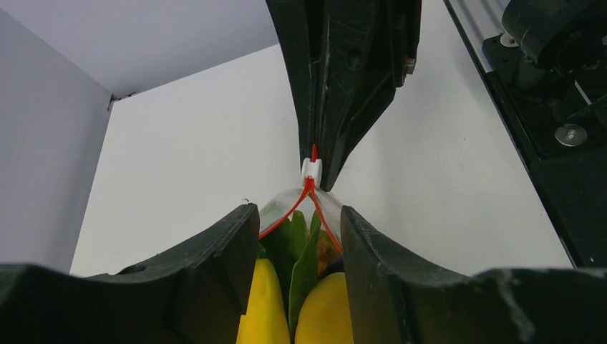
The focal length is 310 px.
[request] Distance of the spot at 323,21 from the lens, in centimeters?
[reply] 15.0 centimeters
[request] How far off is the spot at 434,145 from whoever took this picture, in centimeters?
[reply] 41.1 centimeters
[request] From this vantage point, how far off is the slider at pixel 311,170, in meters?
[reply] 0.172 meters
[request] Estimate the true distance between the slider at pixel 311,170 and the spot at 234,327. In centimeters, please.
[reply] 9.0 centimeters
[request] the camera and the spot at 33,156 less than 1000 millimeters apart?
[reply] yes
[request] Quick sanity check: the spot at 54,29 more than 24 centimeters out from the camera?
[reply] yes
